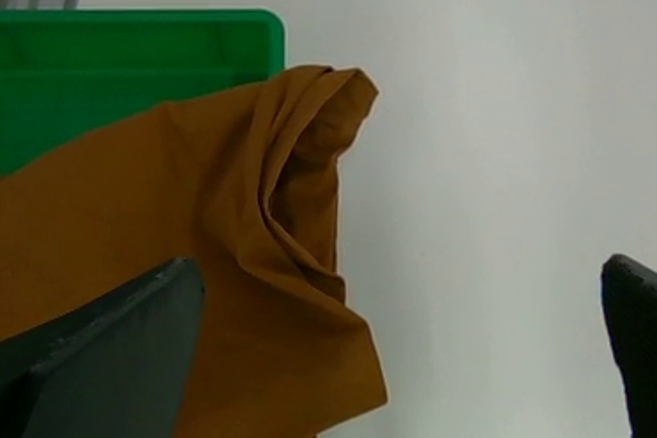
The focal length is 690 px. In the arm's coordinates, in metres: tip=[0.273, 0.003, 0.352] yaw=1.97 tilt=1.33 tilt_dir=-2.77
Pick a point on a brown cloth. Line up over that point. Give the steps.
Brown cloth: pixel (223, 179)
Where the gripper would land: (357, 417)
Gap right in the picture ≈ -0.082 m
Gap up in the picture ≈ 0.133 m
Picture right, in the arm's axes = (cos(yaw), sin(yaw)) = (cos(1.97), sin(1.97)) = (-0.389, 0.921)
Picture up, in the arm's axes = (-sin(yaw), cos(yaw)) = (-0.921, -0.389)
Move = gap right * picture right + gap up * picture up = -0.082 * (-0.389, 0.921) + 0.133 * (-0.921, -0.389) = (-0.091, -0.127) m
Goal = tip + move = (0.273, 0.003) + (-0.091, -0.127) = (0.182, -0.124) m
Distance to move = sqrt((-0.091)^2 + (-0.127)^2) = 0.156 m
Lined up before moving (within 0.02 m)? 0.156 >= 0.02, so no
